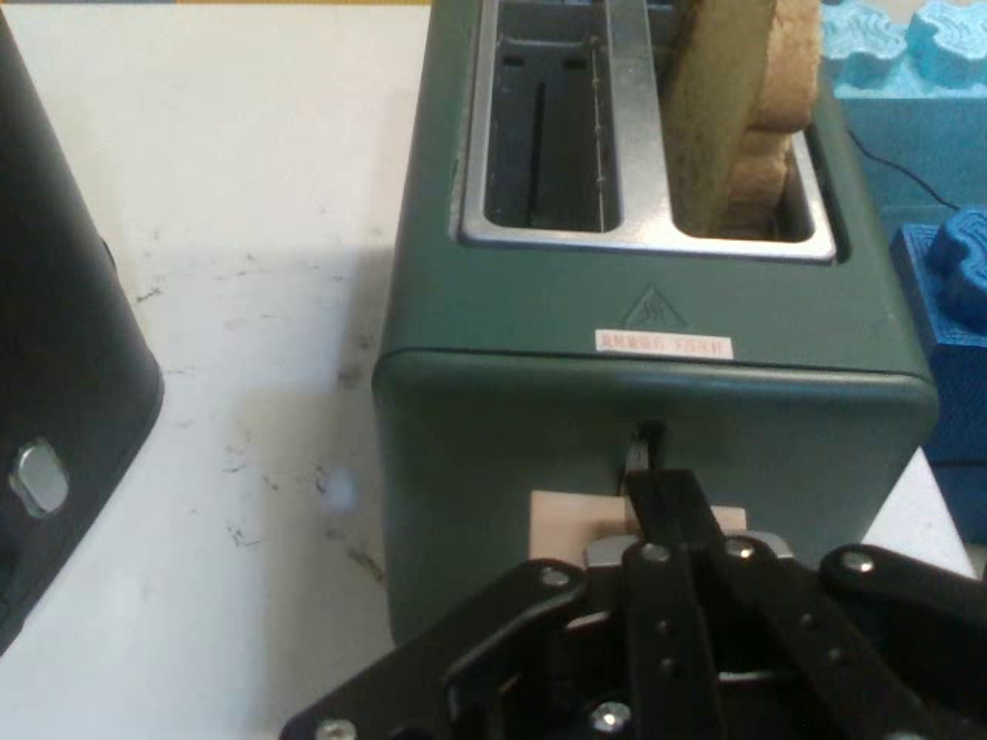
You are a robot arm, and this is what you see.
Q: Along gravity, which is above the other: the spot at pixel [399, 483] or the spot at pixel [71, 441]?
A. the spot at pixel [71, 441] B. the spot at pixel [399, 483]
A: B
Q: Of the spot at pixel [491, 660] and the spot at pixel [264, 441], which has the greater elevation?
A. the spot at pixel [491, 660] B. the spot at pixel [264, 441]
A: A
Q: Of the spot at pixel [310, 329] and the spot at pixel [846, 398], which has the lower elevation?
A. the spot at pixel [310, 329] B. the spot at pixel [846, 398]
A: A
